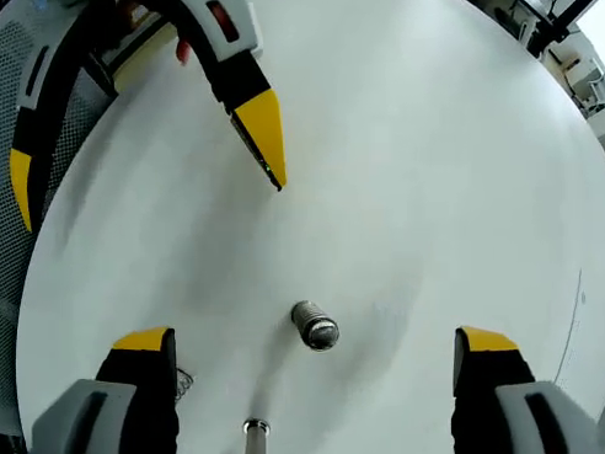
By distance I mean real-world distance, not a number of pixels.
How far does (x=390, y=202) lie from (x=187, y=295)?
0.484 feet

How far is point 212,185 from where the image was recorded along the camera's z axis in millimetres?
159

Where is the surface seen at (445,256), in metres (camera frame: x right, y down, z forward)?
(0.106, 0.023, 0.172)

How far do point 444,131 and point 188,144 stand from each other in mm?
210

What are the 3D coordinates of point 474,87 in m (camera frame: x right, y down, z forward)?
(0.195, -0.157, 0.218)

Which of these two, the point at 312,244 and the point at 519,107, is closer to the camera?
the point at 312,244

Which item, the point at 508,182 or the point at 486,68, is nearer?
the point at 508,182

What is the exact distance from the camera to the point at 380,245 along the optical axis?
167mm

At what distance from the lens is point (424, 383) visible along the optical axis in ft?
0.497

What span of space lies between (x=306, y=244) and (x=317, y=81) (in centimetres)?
13.0

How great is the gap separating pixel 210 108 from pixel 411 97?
0.170 m

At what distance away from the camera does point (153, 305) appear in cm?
14.0

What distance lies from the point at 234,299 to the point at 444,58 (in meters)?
0.320

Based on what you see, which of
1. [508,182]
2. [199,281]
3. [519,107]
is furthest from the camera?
[519,107]

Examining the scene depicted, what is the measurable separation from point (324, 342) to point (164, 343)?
6.2cm

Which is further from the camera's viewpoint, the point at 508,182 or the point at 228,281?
the point at 508,182

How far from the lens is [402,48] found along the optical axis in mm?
210

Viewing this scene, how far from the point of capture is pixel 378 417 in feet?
0.468

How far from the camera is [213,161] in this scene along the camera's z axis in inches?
6.38

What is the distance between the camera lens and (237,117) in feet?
0.344

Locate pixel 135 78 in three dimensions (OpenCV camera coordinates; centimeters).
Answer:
(-14.9, -12.6, 16.5)

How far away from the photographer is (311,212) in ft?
0.542

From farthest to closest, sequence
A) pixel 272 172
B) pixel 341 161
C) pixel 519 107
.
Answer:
pixel 519 107 > pixel 341 161 > pixel 272 172
